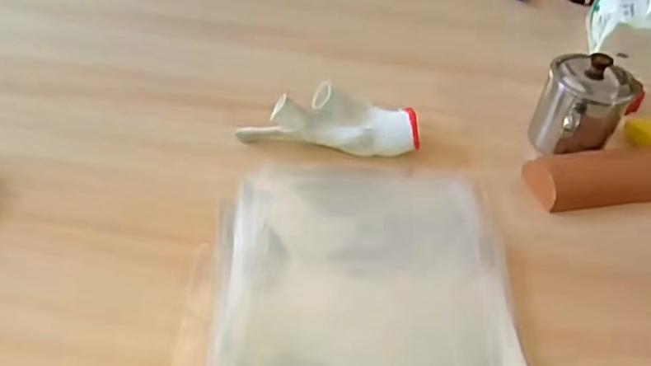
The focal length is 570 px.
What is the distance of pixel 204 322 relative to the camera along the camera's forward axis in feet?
1.492

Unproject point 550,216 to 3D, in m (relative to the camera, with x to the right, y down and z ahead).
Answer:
(0.228, 0.034, 0.575)

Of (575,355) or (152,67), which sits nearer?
(575,355)

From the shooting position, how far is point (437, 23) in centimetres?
92.6

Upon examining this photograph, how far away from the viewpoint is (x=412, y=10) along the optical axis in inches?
37.17

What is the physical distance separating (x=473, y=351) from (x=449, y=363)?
22 millimetres

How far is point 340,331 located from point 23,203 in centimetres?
31.0

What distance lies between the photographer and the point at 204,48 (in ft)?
2.825

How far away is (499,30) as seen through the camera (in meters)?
0.886

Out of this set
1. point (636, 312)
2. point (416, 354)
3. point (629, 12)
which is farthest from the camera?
point (629, 12)

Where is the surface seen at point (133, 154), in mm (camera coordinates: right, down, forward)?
(-204, -30, 603)

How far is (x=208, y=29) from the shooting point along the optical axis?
88.6cm

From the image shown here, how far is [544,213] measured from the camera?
0.575m

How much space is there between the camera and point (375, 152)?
60.5 cm

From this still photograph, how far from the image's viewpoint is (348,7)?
95.7 cm

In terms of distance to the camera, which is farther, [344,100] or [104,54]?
[104,54]

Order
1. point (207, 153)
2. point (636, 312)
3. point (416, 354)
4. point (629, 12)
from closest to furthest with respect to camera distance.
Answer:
1. point (416, 354)
2. point (636, 312)
3. point (207, 153)
4. point (629, 12)

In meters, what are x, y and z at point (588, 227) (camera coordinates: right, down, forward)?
(0.267, 0.045, 0.574)

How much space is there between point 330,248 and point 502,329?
16.4 cm

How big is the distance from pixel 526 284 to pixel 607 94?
0.240m

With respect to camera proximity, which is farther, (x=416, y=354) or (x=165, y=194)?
(x=165, y=194)

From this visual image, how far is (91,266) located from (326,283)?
200 mm

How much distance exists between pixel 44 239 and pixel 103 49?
0.369 m
